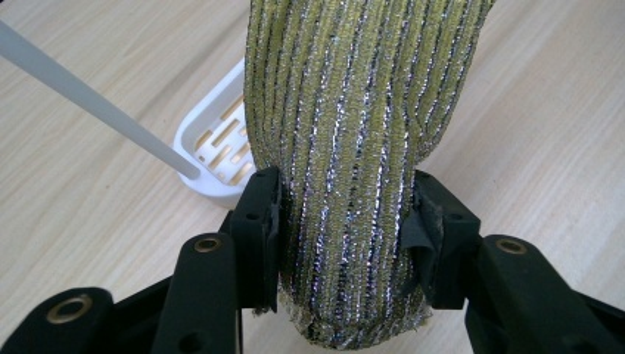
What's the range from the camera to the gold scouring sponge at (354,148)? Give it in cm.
~7.9 centimeters
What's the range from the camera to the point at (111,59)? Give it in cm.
~25.1 centimeters
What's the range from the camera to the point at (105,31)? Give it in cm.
~26.3 centimeters
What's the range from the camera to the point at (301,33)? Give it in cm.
~8.4 centimeters
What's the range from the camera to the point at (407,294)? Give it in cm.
~8.5 centimeters
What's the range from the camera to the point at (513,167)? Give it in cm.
~17.2 centimeters
